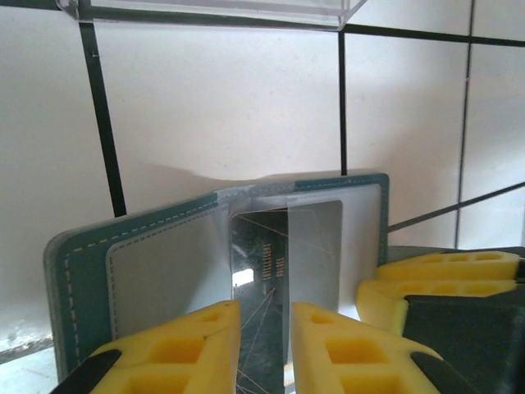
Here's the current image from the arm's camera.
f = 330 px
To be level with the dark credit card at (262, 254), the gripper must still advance 3.4 centimeters.
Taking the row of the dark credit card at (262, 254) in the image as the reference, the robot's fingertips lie below it.
